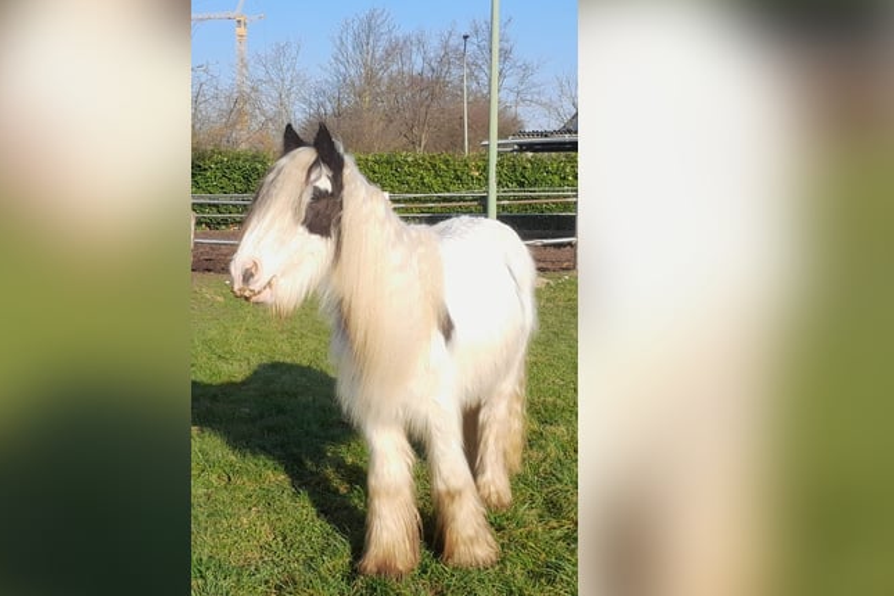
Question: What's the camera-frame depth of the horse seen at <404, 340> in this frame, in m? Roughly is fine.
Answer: 3.4 m.

